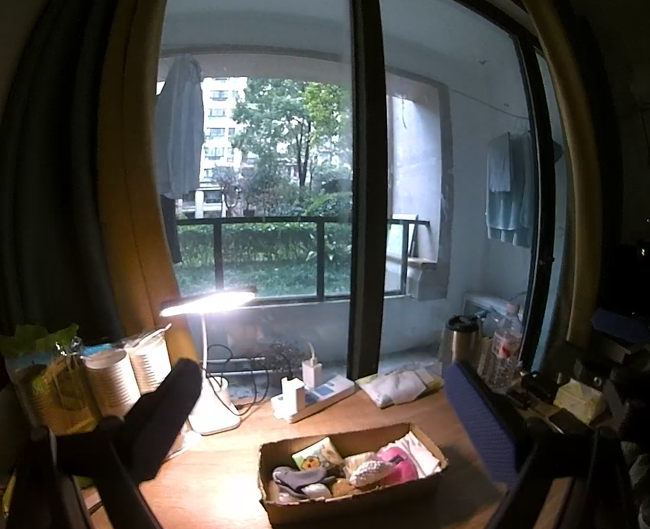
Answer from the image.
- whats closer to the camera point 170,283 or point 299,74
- point 170,283
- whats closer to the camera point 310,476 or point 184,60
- point 310,476
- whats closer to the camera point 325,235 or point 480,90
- point 325,235
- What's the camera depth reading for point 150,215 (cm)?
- 44.4cm or so.
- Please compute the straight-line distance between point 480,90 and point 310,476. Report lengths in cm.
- Straight line: 174.0cm.
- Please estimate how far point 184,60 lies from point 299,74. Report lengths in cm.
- Best guess: 30.3cm.
